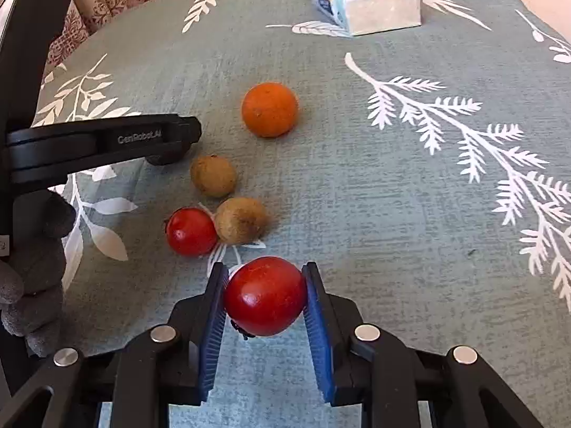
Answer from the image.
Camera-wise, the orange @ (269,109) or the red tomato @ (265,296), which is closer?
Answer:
red tomato
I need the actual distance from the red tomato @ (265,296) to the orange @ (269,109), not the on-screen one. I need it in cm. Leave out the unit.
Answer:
14.1
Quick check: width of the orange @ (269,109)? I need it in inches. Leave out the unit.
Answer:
1.6
